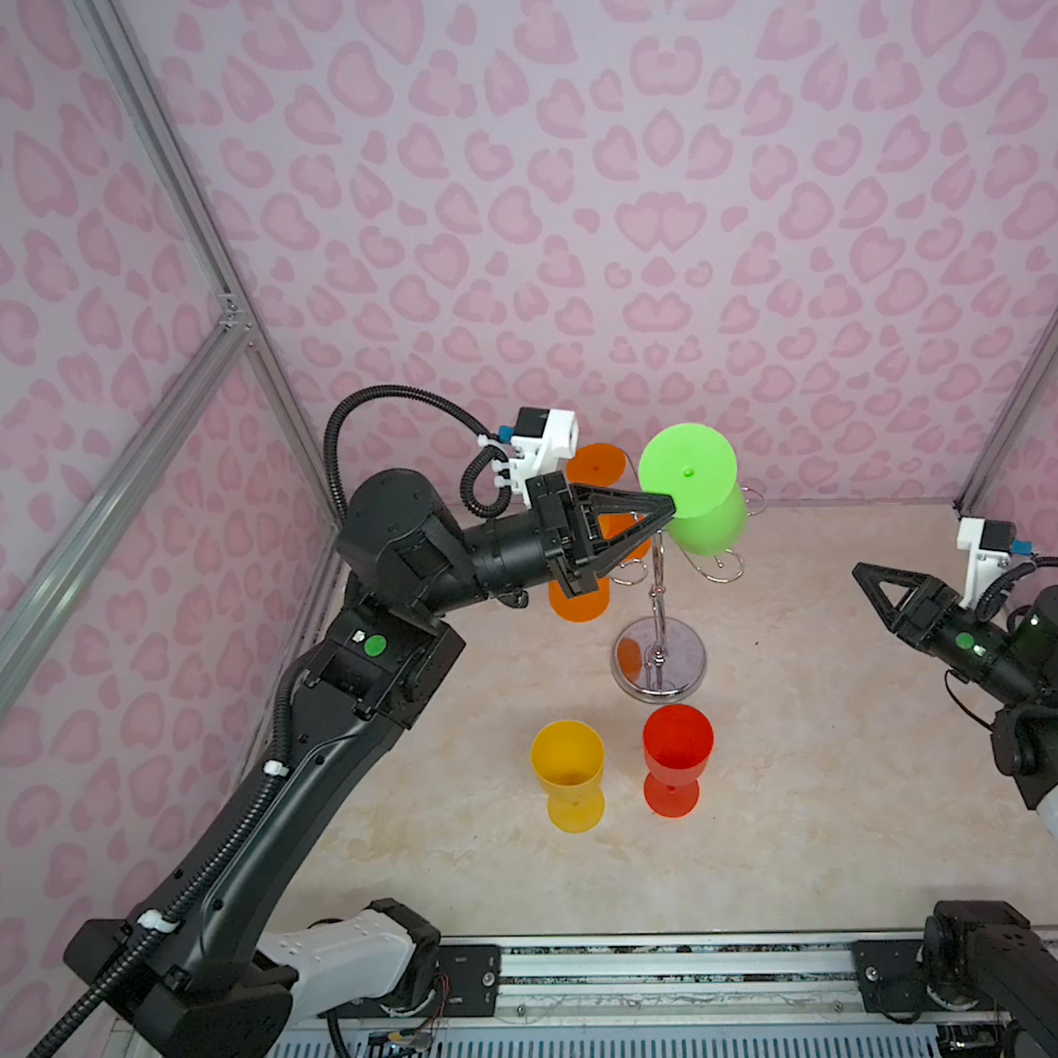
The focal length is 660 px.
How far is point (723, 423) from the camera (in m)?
1.12
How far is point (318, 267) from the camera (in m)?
0.92
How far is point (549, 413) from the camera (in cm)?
52.3
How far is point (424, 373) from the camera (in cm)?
104.9
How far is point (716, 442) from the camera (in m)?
0.50
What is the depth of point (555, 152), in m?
0.82
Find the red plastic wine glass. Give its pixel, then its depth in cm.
(678, 740), 77.1 cm
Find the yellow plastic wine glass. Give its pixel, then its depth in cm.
(569, 756), 80.8 cm
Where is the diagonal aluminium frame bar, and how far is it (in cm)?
(170, 420), 77.9 cm
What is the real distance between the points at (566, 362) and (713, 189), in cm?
32.4
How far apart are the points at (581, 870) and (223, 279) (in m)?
0.92
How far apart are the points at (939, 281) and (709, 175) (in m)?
0.37
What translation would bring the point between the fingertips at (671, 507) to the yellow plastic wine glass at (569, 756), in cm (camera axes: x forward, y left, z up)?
30.3, 10.1, -27.9
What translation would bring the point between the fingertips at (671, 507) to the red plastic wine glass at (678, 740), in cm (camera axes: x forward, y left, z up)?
26.7, -2.9, -25.0
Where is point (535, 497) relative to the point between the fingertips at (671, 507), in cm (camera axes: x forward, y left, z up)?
-4.4, 9.8, 0.3
